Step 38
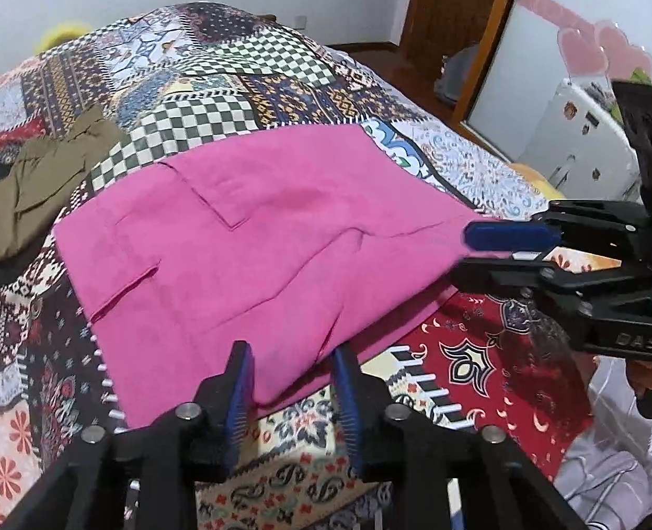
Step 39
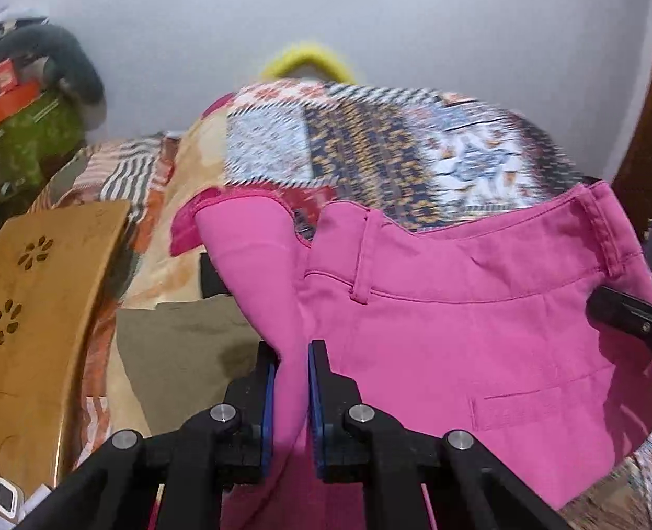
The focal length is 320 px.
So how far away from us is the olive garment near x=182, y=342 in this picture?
roughly 25 centimetres
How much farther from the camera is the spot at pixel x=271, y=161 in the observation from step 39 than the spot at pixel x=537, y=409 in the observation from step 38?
30 centimetres
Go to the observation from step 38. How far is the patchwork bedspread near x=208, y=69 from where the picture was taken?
roughly 37 centimetres
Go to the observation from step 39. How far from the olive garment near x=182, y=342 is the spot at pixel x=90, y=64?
roughly 132 centimetres
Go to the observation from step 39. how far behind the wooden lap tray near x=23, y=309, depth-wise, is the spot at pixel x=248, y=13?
roughly 60 centimetres
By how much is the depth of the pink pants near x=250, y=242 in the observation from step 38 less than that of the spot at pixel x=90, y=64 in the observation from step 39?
66 centimetres
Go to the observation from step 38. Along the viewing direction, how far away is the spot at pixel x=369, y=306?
roughly 15 centimetres
